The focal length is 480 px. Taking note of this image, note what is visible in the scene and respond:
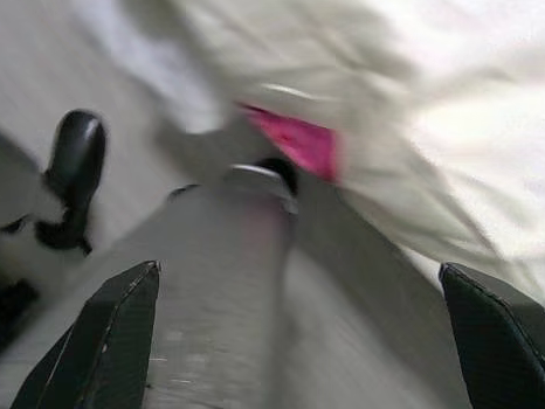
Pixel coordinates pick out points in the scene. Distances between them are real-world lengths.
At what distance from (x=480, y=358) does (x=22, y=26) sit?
70.9 cm

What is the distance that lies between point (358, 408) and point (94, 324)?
676mm

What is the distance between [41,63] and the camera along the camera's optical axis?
2.085 feet

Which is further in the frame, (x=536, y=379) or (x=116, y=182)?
(x=116, y=182)

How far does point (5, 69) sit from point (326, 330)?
1.864ft

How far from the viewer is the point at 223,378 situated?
12.4 cm

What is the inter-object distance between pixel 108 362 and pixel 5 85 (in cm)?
69.0

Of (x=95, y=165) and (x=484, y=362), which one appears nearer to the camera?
(x=484, y=362)

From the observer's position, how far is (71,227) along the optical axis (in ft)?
1.932

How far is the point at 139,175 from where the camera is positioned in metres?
0.645

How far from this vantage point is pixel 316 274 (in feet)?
2.091

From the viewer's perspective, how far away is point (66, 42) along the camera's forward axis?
627 mm

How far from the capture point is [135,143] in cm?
64.0

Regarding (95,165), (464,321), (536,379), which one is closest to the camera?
(536,379)

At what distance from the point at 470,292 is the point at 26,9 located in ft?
2.302

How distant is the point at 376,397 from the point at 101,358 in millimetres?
674

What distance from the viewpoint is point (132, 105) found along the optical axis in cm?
63.2

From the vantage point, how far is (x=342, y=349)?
2.177 feet

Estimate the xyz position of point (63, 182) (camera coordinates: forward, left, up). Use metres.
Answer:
(0.577, 0.257, 0.026)

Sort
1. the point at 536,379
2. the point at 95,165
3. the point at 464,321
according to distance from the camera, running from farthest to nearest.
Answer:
the point at 95,165 > the point at 464,321 > the point at 536,379

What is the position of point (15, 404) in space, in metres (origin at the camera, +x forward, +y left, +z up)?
(0.070, 0.039, -0.030)

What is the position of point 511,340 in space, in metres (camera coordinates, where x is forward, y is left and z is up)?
(0.083, -0.041, -0.024)
